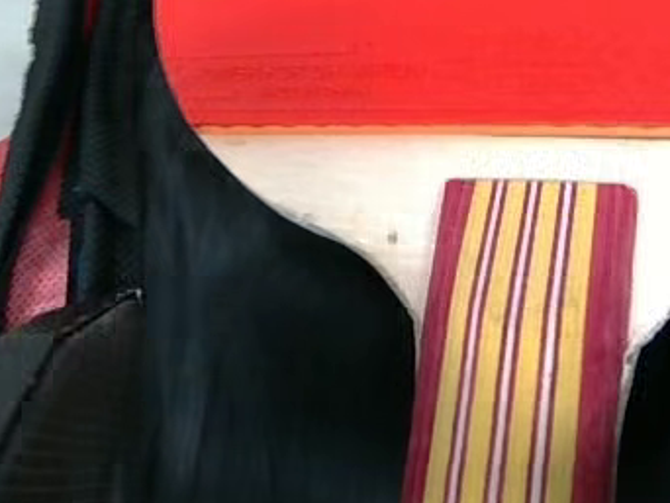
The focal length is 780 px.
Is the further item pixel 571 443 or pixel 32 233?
pixel 32 233

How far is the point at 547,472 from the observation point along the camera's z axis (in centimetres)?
8.6

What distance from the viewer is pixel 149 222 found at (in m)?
0.126

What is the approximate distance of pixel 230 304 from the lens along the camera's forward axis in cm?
12.0

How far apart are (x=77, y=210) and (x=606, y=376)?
86 millimetres

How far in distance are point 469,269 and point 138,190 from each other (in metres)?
0.060

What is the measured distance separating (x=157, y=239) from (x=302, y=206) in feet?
0.094

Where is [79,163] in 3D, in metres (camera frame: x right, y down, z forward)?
(-0.043, -0.015, 0.130)

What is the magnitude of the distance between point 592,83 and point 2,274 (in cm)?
10.0

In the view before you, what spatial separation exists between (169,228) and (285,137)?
0.025 metres

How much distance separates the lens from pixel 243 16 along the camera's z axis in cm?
12.3

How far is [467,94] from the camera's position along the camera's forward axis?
0.362ft

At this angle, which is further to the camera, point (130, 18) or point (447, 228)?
point (130, 18)

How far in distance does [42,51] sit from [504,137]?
0.293 feet

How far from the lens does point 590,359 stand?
90 millimetres

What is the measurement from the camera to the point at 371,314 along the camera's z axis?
0.367ft

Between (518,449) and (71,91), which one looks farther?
(71,91)

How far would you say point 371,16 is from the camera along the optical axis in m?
0.118

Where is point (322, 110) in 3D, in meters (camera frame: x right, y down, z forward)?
(-0.002, -0.021, 0.116)

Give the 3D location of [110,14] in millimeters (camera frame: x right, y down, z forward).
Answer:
(-44, -46, 149)

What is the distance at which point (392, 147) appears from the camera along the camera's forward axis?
11.0cm
